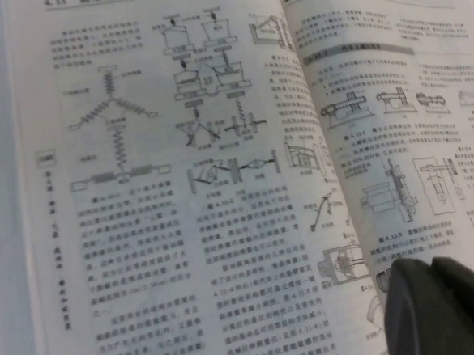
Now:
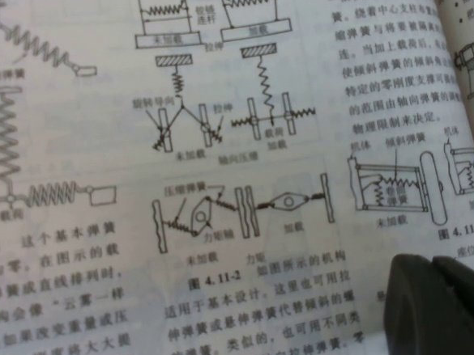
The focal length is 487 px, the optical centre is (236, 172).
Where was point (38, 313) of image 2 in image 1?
[138, 222]
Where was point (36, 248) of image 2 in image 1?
[136, 194]
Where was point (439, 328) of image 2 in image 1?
on the gripper
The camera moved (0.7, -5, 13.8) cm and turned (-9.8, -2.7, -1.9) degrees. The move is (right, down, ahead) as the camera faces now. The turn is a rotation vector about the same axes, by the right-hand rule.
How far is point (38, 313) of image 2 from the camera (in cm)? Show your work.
Match in image 1: (138, 222)
Lens distortion: small
With the camera's turn undone = (138, 222) rotated by (9.8, 2.7, 1.9) degrees = (162, 136)
Disparity in y = 136 - 313 = -177 px
Pixels from centre = 136 - 172 = -36 px
Depth = (focal length · move down - pixels from centre · move ahead) / disparity = (487 · (-5) - (-36) · 13.8) / (-177) = (-2435 - (-496.8)) / (-177) = -1938.2 / (-177) = 11.0 cm
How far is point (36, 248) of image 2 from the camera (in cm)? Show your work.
Match in image 1: (136, 194)
Lens distortion: small
With the camera's turn undone = (136, 194) rotated by (9.8, 2.7, 1.9) degrees = (160, 108)
Disparity in y = 108 - 248 = -140 px
Pixels from centre = 108 - 172 = -64 px
Depth = (focal length · move down - pixels from centre · move ahead) / disparity = (487 · (-5) - (-64) · 13.8) / (-140) = (-2435 - (-883.2)) / (-140) = -1551.8 / (-140) = 11.1 cm
